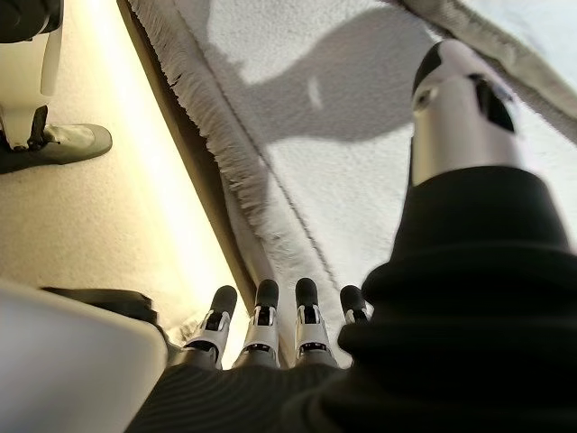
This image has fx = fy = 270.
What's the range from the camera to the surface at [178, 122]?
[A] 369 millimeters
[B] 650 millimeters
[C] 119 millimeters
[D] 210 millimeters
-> A
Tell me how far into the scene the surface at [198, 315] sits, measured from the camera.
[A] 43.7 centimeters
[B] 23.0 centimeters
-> A
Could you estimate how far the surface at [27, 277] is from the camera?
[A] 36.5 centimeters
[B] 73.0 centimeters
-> A
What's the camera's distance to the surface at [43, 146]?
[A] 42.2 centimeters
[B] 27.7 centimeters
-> A
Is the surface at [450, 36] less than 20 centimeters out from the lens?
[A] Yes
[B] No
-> B
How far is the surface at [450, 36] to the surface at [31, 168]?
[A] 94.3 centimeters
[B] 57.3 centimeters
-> B
